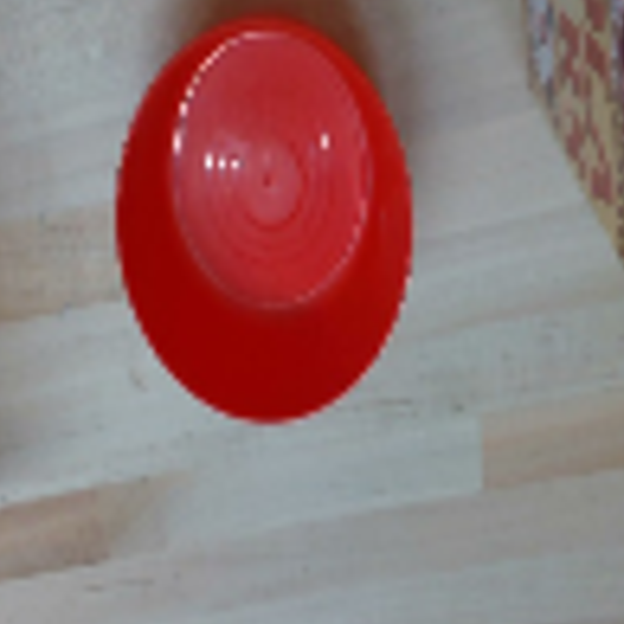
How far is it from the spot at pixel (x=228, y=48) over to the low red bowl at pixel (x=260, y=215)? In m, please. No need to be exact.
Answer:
0.05 meters
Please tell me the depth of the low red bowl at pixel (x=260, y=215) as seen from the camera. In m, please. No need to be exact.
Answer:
0.34 meters
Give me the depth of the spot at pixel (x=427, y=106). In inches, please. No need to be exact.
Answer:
13 inches
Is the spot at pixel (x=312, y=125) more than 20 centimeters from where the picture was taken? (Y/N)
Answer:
Y
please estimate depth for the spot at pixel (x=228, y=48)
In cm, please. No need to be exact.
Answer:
32 centimeters
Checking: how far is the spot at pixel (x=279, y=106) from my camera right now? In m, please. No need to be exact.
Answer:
0.32 meters
